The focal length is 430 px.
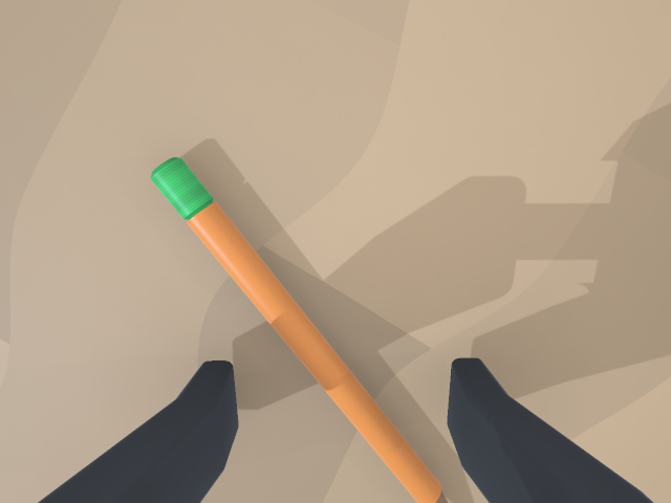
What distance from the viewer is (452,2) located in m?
0.099

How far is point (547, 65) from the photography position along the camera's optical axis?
102 millimetres

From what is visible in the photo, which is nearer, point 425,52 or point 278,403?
point 425,52

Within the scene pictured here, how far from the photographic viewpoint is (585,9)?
99 mm

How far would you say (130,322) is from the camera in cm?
12.2

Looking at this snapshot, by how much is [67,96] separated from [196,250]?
4.7cm

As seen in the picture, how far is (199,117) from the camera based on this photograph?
107mm

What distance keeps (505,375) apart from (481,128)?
0.230 ft

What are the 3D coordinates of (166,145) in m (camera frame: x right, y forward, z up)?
(-0.042, 0.109, 0.026)

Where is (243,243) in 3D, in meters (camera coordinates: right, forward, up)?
(-0.023, 0.109, 0.002)

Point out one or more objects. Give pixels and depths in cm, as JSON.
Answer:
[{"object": "pen", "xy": [294, 326], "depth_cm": 11.2}]

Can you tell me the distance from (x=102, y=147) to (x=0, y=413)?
0.285 feet

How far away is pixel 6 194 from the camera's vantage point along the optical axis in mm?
113

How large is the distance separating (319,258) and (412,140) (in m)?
0.039

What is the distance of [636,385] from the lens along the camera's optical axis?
0.125 metres

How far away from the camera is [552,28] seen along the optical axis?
0.100 m
